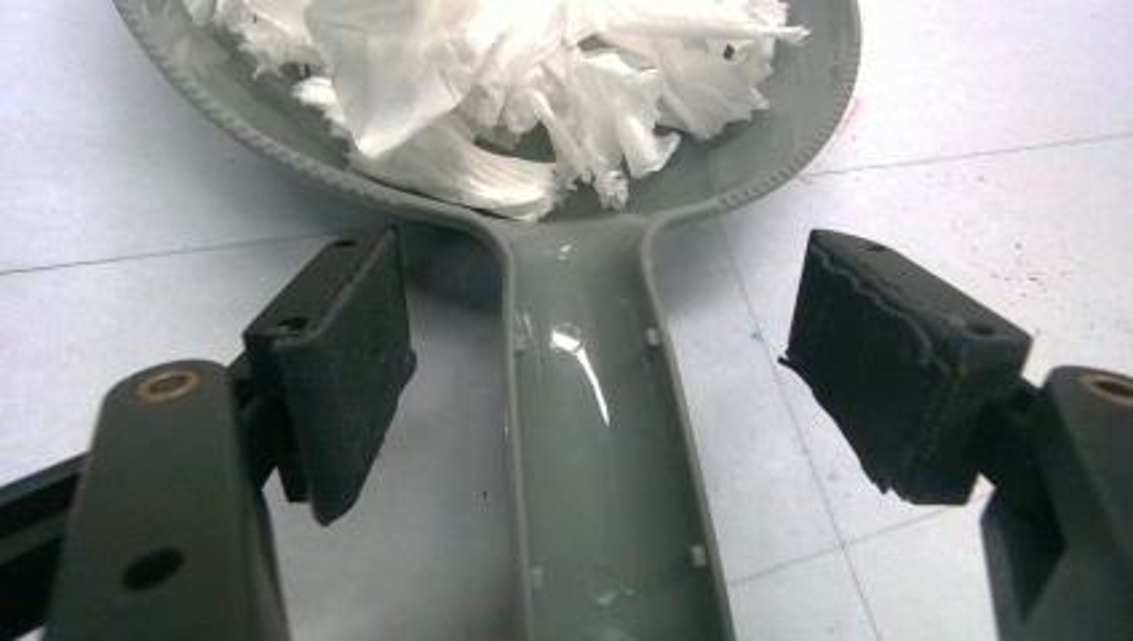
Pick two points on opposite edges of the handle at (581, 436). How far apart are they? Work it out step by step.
True span ≈ 2.5 cm
Edges: (512, 445), (685, 424)
Apparent span = sqrt((685 - 512)^2 + (445 - 424)^2) = 174 px
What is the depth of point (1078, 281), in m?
0.168
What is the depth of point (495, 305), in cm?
13.1
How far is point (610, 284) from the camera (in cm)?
9.6
